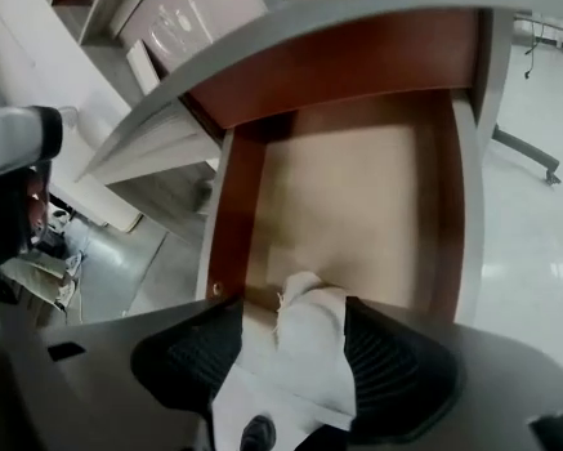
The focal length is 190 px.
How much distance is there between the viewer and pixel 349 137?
16.1cm

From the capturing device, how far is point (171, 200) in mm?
729

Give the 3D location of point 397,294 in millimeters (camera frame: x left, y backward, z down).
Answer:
(-90, -136, 56)

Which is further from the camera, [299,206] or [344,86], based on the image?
[299,206]

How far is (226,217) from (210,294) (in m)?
0.071

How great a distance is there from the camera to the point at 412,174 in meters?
0.132

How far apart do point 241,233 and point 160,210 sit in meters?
0.650

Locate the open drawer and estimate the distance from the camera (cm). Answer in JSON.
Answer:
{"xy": [353, 188], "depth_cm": 15.8}

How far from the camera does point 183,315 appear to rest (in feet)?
0.203

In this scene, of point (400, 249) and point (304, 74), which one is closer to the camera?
point (304, 74)

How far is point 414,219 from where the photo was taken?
0.432ft

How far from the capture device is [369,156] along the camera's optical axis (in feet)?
0.497

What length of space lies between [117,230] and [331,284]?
1572 mm

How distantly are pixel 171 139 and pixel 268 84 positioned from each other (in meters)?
0.133

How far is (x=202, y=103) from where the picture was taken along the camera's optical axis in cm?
14.0

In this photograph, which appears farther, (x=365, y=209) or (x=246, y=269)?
(x=246, y=269)

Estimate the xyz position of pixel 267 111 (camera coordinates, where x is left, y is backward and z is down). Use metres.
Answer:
(0.012, -0.134, -0.087)

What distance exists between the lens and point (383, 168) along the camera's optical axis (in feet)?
0.476
